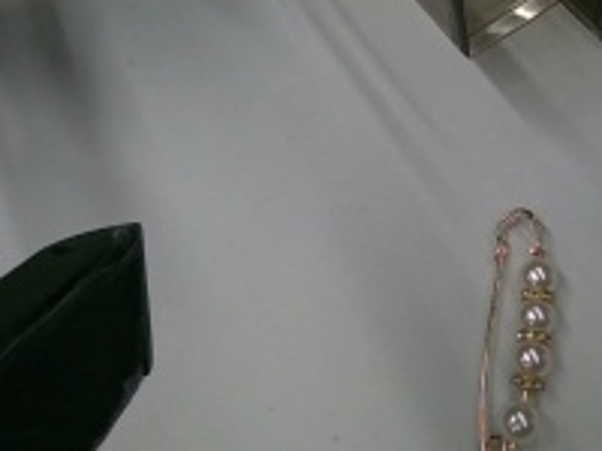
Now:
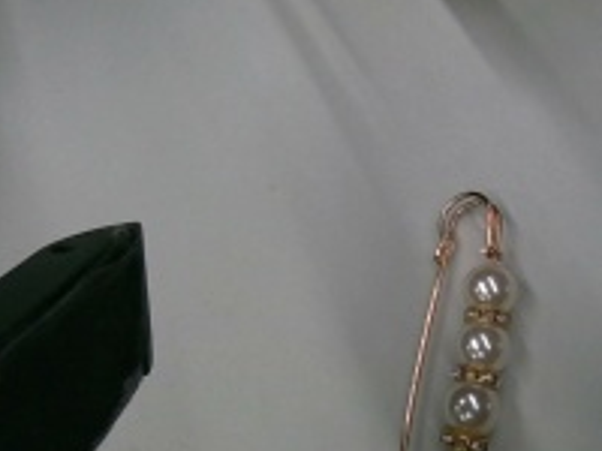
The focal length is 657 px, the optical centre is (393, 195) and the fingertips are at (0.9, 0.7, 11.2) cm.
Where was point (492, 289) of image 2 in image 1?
[541, 276]
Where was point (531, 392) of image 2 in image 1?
[572, 353]
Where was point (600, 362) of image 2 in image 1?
out of view
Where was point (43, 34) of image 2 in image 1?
[159, 98]
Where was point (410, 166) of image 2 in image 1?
[469, 192]
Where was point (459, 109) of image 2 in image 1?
[502, 150]
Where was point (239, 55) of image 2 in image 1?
[325, 112]
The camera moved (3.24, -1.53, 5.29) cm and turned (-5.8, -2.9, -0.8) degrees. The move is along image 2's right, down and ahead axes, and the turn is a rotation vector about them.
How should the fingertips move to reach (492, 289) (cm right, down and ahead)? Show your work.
Same point in image 1: (541, 276)
Lens distortion: small
With the camera's turn undone = (541, 276) rotated by (5.8, 2.9, 0.8) degrees = (574, 212)
Parallax in x = 574 − 492 = 82 px
Pixels from centre = 574 − 393 = 181 px
Depth = (focal length × move right − pixels from centre × move ahead) ÷ parallax = (657 × 3.24 − 181 × 5.29) ÷ 82 = (2128.68 − 957.49) ÷ 82 = 1171.19 ÷ 82 = 14.3 cm
Right of the camera = (x − centre x) × depth ÷ focal length = (492 − 393) × 14.3 ÷ 657 = 2.2 cm
Down from the camera = (y − centre y) × depth ÷ focal length = (289 − 195) × 14.3 ÷ 657 = 2.0 cm
Offset = (right, down, depth) − fingertips = (2.2, 2.0, 14.3) − (0.9, 0.7, 11.2) = (1.3, 1.3, 3.1) cm
Would closing now pinch that exact spot? no
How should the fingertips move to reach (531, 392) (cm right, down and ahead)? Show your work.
Same point in image 1: (572, 353)
Lens distortion: small
With the camera's turn undone = (572, 353) rotated by (5.8, 2.9, 0.8) degrees = (603, 289)
Parallax in y = 289 − 392 = -103 px
Pixels from centre = 289 − 195 = 94 px
Depth = (focal length × move down − pixels from centre × move ahead) ÷ parallax = (657 × (-1.53) − 94 × 5.29) ÷ (-103) = (-1005.21 − 497.26) ÷ (-103) = -1502.47 ÷ (-103) = 14.6 cm
Right of the camera = (x − centre x) × depth ÷ focal length = (531 − 393) × 14.6 ÷ 657 = 3.1 cm
Down from the camera = (y − centre y) × depth ÷ focal length = (392 − 195) × 14.6 ÷ 657 = 4.4 cm
Offset = (right, down, depth) − fingertips = (3.1, 4.4, 14.6) − (0.9, 0.7, 11.2) = (2.2, 3.7, 3.4) cm
Would closing now pinch that exact spot? no
